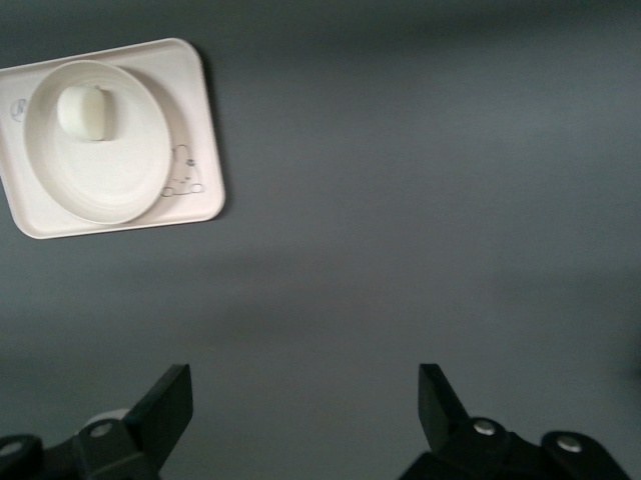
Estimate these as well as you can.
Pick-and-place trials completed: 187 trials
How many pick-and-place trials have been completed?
187 trials

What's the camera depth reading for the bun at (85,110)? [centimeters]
45.6 cm.

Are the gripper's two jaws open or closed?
The jaws are open, with a wide gap between them.

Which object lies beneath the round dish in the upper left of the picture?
A rectangular tray

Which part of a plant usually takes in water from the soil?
The roots usually take in water from the soil.

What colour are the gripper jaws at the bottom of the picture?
The gripper jaws are black.

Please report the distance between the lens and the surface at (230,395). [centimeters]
56.6 cm.

